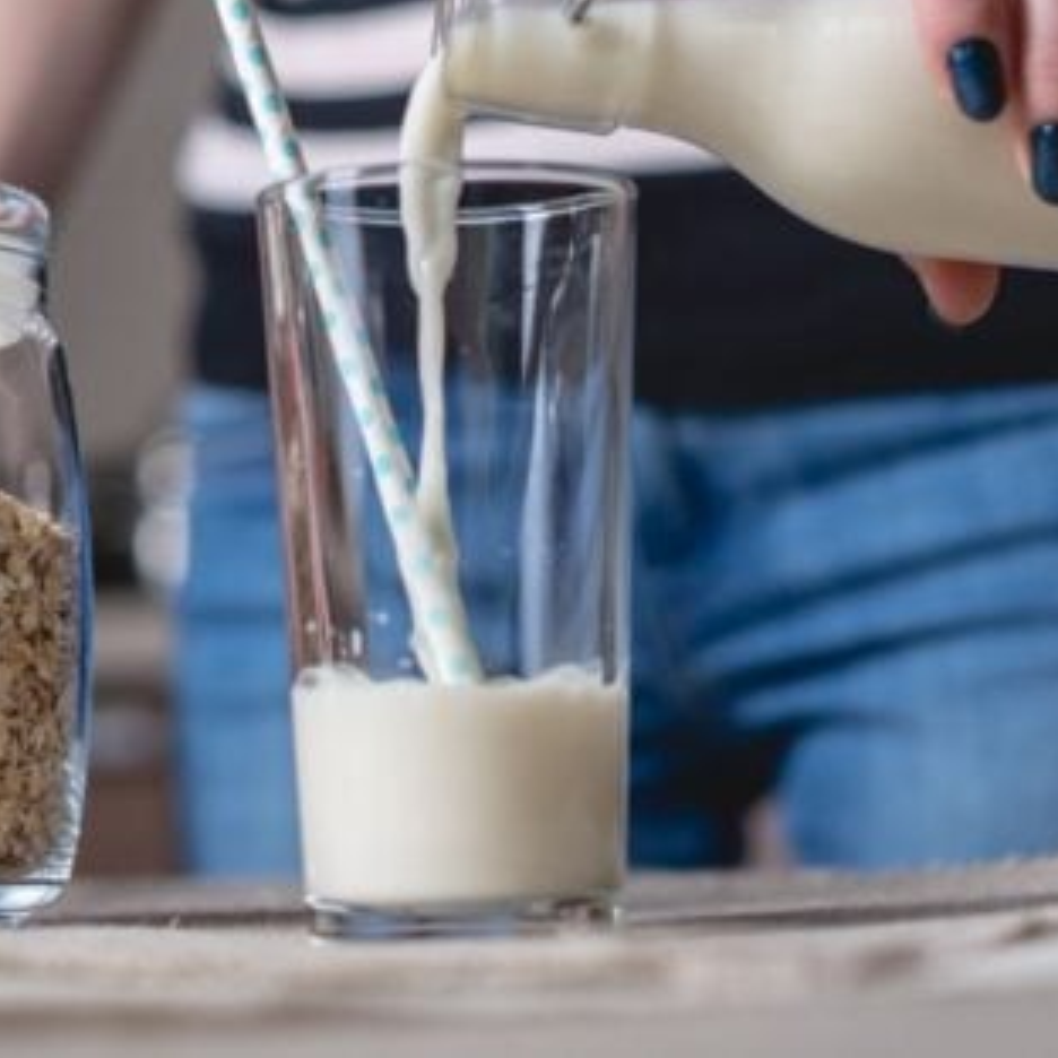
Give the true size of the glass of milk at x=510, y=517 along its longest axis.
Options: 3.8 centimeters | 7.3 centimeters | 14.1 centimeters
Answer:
14.1 centimeters
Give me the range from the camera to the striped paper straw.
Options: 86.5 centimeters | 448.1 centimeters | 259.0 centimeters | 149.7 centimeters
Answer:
86.5 centimeters
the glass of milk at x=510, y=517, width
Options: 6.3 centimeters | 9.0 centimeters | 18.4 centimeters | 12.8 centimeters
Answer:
6.3 centimeters
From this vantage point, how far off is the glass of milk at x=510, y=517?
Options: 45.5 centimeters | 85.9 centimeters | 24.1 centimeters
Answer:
85.9 centimeters
